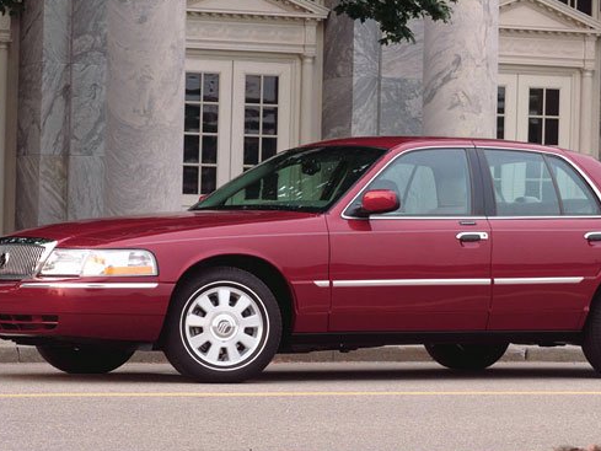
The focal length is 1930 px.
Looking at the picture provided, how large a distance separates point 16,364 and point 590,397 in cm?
435

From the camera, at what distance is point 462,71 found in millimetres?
20709

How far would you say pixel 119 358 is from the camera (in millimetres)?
12570

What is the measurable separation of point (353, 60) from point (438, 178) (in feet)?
35.6

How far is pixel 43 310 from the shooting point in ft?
36.5

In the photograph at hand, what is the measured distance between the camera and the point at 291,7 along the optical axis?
23.2 metres

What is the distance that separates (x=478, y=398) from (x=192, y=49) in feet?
41.5

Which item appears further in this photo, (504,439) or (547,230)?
(547,230)

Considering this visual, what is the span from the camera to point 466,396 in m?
11.1

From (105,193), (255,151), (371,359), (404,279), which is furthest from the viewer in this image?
(255,151)

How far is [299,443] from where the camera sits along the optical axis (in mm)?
8712

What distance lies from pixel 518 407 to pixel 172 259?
7.28 ft

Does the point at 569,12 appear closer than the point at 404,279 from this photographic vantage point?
No

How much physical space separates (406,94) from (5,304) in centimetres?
1263

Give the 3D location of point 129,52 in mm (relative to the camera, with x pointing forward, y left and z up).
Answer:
(19039, 1685, 1709)

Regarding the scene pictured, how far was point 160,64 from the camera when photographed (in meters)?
19.1

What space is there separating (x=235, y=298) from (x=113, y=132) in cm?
802

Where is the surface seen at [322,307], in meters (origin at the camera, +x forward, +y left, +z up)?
(11.64, -0.13, -0.50)

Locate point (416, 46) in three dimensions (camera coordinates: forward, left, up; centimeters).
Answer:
(2323, -139, 217)

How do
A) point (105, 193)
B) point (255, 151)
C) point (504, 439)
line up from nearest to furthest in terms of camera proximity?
1. point (504, 439)
2. point (105, 193)
3. point (255, 151)

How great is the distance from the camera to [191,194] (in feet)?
76.6

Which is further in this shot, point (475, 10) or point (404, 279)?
point (475, 10)

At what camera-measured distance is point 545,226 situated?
12.3 meters
